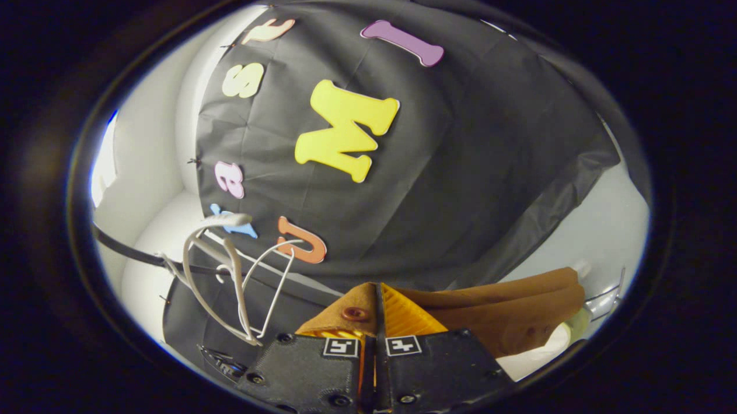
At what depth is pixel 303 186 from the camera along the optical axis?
2.193ft

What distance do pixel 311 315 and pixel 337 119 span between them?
1.046 meters

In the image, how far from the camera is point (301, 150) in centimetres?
58.7

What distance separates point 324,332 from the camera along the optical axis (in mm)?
74

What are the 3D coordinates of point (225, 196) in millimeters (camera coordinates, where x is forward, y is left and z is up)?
(724, 707, 66)

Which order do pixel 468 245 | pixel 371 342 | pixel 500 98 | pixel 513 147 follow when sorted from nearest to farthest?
pixel 371 342 < pixel 500 98 < pixel 513 147 < pixel 468 245

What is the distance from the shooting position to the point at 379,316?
0.298ft

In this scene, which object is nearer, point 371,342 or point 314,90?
point 371,342

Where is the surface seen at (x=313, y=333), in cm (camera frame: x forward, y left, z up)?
(7.2, 2.9, -7.4)

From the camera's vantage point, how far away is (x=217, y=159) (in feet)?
2.101

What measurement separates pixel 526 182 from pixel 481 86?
20.13 inches

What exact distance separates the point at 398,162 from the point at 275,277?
2.920ft

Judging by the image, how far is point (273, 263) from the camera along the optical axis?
0.938 metres

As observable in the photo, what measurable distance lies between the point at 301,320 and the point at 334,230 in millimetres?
668

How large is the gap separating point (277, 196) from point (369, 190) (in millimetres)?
380

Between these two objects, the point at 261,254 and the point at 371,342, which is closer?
the point at 371,342

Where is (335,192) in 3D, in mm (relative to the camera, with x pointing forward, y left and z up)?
(675, 122, 60)

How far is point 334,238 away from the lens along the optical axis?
793 mm

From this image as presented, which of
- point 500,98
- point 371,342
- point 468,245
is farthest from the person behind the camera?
point 468,245

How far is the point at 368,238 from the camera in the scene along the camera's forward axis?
77.7 cm

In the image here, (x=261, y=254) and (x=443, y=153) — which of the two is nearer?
(x=443, y=153)

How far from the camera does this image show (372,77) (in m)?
0.438

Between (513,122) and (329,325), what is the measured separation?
0.800 m
